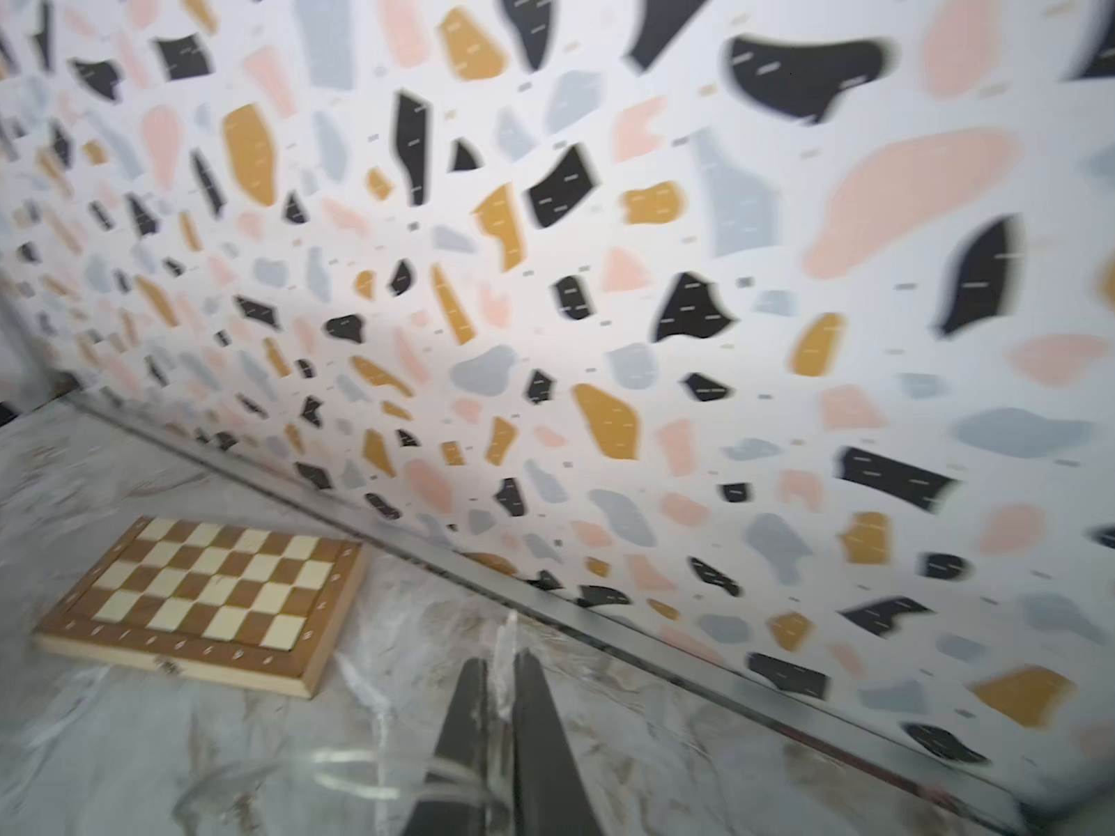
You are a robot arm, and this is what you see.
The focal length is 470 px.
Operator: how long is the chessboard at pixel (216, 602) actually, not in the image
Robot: 24.5cm.
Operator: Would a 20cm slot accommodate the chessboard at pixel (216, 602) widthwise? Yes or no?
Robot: Yes.
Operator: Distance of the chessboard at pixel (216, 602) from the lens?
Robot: 40.0cm.
